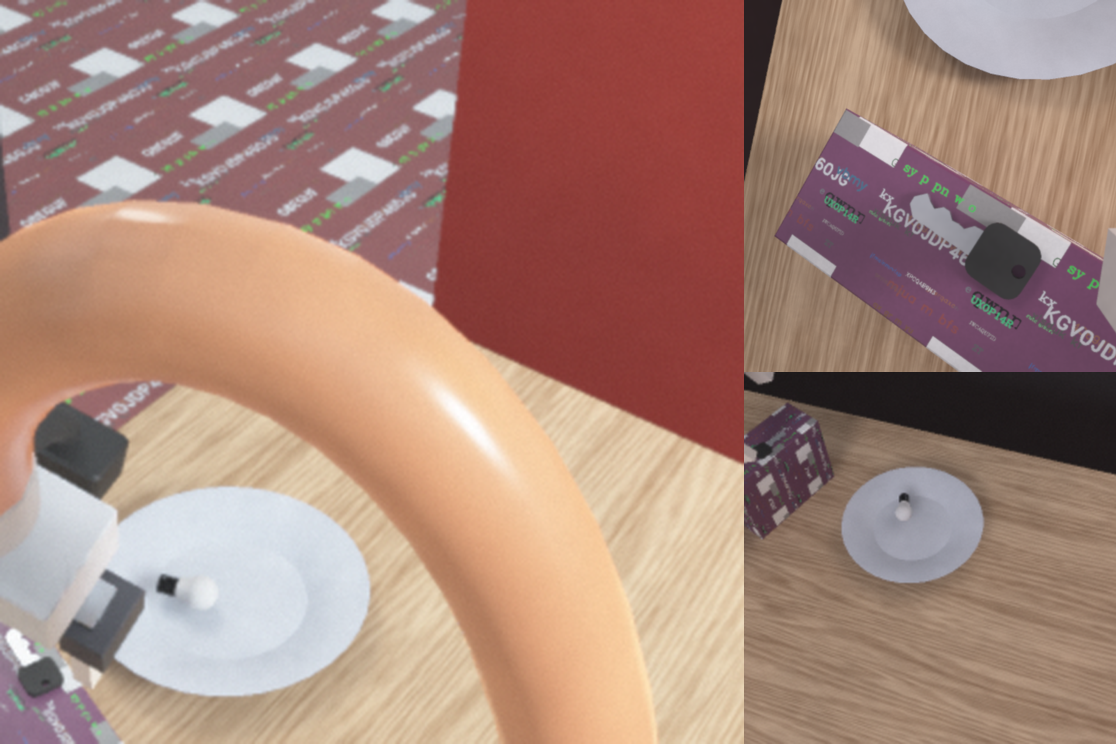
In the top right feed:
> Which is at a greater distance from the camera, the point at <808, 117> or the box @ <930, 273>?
The point at <808, 117> lies farther out.
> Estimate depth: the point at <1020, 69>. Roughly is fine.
203 millimeters or so.
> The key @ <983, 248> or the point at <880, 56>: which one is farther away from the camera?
Farther: the point at <880, 56>
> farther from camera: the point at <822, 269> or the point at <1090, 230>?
Looks like the point at <1090, 230>.
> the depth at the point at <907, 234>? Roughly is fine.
Looks like 129 millimeters.
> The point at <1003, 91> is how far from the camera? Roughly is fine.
It's 220 millimeters away.
